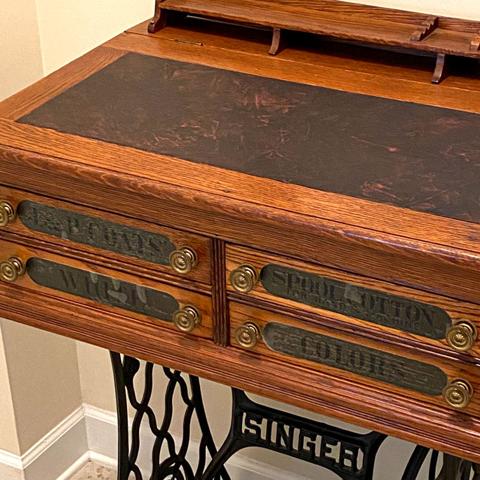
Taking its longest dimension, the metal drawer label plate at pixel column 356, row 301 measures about 0.2 metres.
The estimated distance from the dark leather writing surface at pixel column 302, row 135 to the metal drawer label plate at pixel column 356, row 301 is 0.2 metres.
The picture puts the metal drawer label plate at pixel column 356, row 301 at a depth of 1.7 metres.
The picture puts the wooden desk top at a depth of 1.7 metres.
